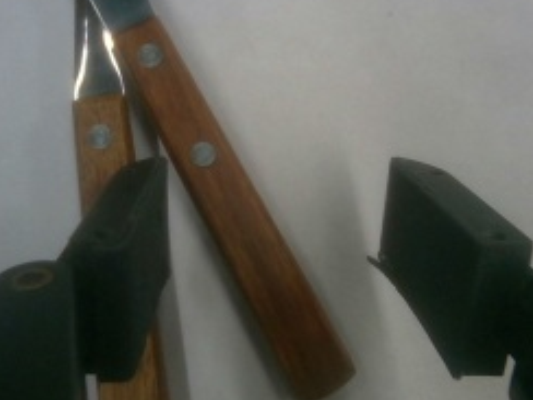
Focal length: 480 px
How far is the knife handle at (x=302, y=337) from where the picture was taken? 11.1 cm
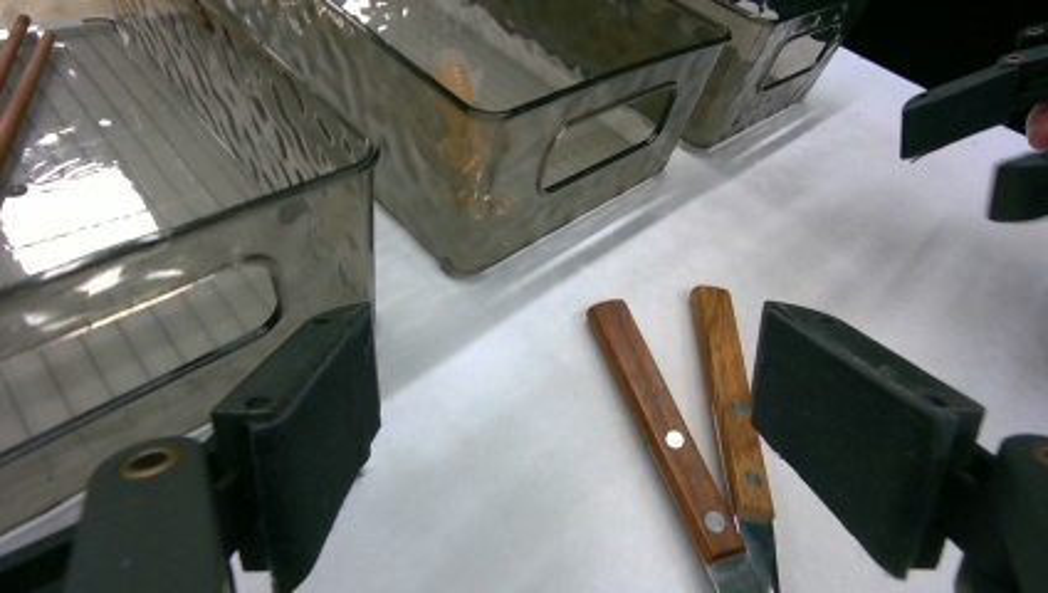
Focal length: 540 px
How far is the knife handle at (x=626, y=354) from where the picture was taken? 19.6 cm
